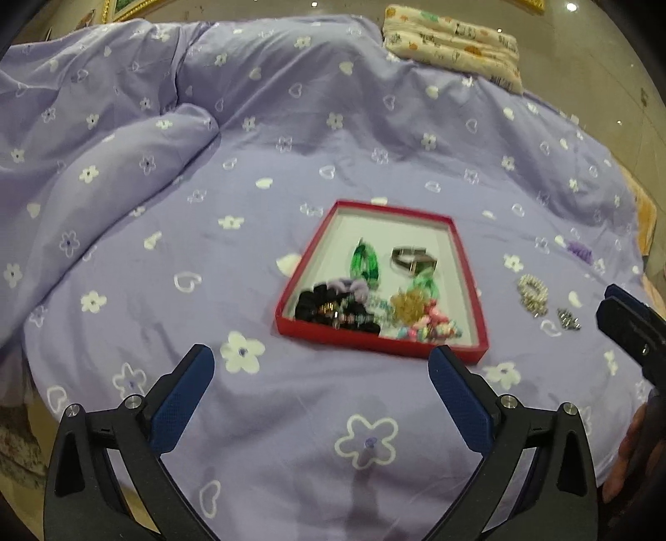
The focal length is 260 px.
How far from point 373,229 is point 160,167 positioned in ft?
1.587

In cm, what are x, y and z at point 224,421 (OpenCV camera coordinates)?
(-7.8, 11.9, 17.2)

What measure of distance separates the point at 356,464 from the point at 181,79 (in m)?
0.961

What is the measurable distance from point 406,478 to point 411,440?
0.095ft

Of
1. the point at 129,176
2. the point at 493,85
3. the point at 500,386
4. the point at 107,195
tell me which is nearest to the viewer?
the point at 500,386

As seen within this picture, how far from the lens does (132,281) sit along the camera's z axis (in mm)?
282

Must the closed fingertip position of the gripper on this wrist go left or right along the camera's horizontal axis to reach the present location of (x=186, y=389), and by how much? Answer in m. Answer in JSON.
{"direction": "left", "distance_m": 0.049}

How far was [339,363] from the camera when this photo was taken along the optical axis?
0.214 meters

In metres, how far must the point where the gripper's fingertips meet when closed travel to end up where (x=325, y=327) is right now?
0.099

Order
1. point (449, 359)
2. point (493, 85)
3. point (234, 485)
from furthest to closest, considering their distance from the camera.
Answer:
point (493, 85) → point (234, 485) → point (449, 359)

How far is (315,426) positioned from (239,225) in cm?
33.3

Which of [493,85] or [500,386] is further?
[493,85]

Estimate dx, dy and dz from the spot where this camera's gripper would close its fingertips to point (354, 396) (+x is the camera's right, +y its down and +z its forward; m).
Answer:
(0.024, 0.055, 0.041)

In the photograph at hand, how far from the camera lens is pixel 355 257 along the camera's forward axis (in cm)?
34.2

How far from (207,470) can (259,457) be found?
4.8 cm

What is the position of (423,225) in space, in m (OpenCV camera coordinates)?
(0.182, -0.087, 0.430)

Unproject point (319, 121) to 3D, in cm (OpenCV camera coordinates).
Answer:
(-0.4, -37.4, 55.2)

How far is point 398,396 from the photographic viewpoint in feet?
0.557

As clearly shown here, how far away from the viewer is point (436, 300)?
0.873ft

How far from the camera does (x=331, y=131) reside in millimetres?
558

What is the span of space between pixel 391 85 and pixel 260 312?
0.602 metres

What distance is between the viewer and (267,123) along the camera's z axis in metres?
0.584

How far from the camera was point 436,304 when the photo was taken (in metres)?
0.265

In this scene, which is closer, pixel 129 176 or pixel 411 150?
pixel 129 176

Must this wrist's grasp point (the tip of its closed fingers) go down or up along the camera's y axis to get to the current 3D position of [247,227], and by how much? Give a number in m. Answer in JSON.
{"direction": "up", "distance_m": 0.109}

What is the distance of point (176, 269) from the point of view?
0.311 meters

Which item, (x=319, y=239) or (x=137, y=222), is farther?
(x=137, y=222)
